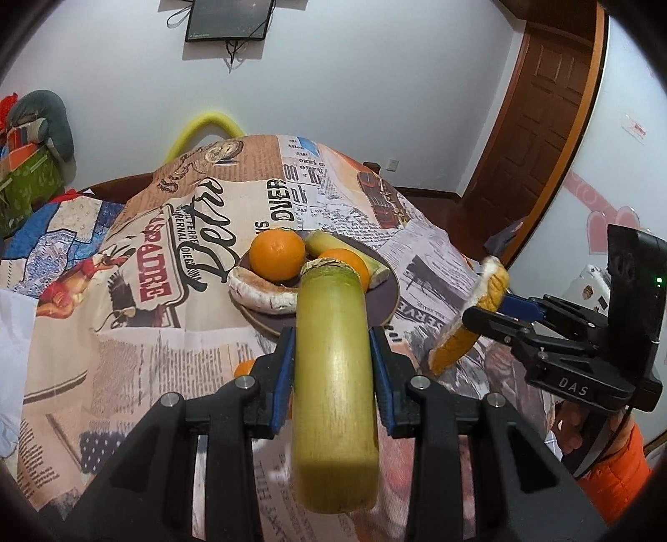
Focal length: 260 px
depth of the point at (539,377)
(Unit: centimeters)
Roughly 10 centimeters.
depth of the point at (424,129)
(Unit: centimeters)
Roughly 159 centimeters.
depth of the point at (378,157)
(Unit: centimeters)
Roughly 166 centimeters.
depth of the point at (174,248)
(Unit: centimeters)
Roughly 29 centimeters.
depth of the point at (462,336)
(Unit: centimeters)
Roughly 18 centimeters.
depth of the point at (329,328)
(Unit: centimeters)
Roughly 10 centimeters.
